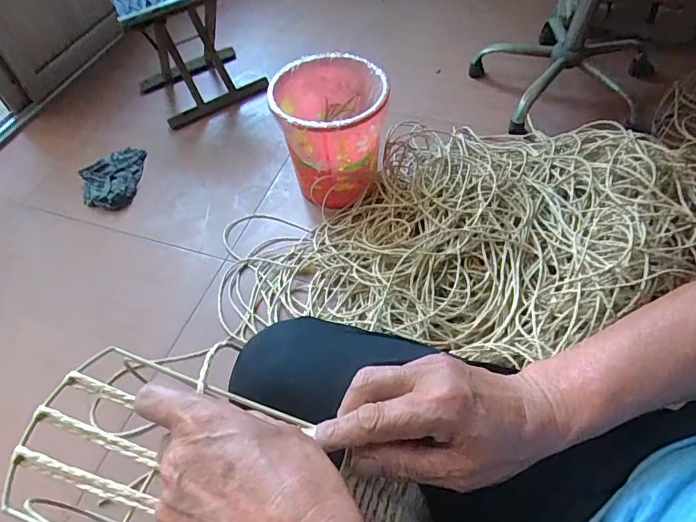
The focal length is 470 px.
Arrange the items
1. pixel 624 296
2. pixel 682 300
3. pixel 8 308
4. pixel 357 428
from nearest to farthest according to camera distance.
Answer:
pixel 357 428
pixel 682 300
pixel 624 296
pixel 8 308

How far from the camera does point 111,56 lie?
4.741ft

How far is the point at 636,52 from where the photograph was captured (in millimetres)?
1313

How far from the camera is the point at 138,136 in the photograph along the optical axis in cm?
122.1

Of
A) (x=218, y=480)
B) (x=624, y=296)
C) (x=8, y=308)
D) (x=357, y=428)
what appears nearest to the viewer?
(x=218, y=480)

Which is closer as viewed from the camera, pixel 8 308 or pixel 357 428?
pixel 357 428

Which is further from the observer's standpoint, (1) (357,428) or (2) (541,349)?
(2) (541,349)

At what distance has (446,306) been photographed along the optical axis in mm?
861

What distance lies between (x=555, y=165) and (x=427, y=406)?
2.812 ft

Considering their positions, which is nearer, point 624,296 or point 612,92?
point 624,296

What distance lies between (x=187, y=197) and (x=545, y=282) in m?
0.824

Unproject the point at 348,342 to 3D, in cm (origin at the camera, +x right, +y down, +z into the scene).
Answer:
(0.0, 6.9, 39.6)

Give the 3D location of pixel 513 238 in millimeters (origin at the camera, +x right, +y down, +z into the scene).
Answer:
(327, -44, 925)

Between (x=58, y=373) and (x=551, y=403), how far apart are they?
934 mm

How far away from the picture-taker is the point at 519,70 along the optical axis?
50.86 inches

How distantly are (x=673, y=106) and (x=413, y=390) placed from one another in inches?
51.07

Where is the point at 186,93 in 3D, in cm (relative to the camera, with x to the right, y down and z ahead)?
(-43.6, -45.2, 126.4)

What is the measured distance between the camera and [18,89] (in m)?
1.287

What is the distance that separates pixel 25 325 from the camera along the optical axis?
3.208ft

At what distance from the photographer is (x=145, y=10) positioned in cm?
103.9

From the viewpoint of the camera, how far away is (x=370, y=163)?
101.3cm

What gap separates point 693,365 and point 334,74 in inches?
34.71

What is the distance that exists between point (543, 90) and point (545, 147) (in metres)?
0.236
